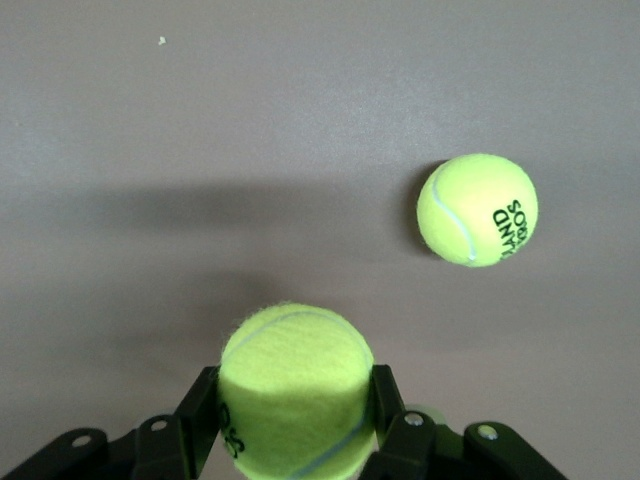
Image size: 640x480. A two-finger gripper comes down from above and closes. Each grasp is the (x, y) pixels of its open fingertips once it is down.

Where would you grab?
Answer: [[448, 277], [495, 138]]

